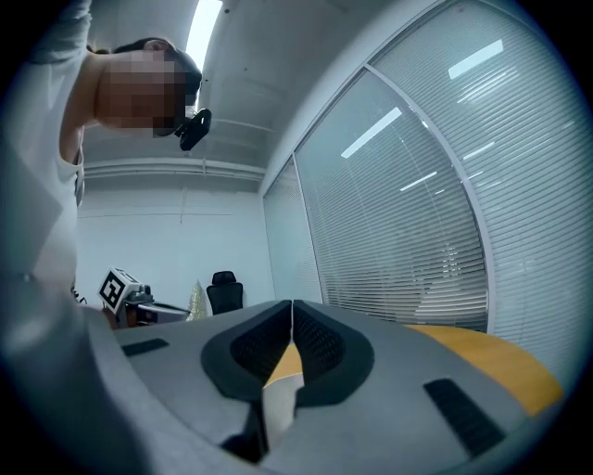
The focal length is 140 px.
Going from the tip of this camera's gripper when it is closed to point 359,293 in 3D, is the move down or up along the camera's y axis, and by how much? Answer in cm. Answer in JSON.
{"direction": "down", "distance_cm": 36.3}

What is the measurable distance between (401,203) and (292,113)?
176.1 cm

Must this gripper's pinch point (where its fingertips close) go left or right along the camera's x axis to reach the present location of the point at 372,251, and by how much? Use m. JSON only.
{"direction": "right", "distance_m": 0.484}

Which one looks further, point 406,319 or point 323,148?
point 323,148

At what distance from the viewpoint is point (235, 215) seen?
237.4cm

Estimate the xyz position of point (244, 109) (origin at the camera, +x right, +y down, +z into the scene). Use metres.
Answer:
(-0.859, -2.085, 1.848)

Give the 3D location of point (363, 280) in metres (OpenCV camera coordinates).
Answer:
(0.451, 0.314, 0.836)

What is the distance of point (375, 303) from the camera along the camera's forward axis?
0.748 metres

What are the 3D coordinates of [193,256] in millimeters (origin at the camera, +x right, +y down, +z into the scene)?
(-1582, 373, 1887)

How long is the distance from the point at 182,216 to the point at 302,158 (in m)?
2.099

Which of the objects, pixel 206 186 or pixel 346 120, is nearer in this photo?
pixel 346 120

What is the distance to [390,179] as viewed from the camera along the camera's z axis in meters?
0.670

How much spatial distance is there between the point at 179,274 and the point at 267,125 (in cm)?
294.9

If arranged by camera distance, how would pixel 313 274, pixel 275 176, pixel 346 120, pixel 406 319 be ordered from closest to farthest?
pixel 406 319 → pixel 346 120 → pixel 313 274 → pixel 275 176

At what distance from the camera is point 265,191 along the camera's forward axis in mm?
2344

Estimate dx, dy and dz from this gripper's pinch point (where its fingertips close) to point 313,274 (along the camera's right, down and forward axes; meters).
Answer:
(0.185, 0.338, 1.172)

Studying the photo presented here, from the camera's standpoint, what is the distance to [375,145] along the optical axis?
71.6 centimetres

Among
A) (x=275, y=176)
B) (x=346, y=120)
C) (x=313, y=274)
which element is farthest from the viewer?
(x=275, y=176)

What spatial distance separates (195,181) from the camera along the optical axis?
7.252ft

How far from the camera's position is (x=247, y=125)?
1.668m

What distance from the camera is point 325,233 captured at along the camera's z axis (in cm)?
114.7

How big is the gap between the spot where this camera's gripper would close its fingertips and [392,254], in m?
0.794

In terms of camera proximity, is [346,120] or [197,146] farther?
[197,146]

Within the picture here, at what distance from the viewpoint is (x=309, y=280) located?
133.0cm

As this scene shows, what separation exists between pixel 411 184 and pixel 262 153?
2.630 m

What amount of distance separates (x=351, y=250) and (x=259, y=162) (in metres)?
2.550

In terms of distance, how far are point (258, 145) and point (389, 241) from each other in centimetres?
280.7
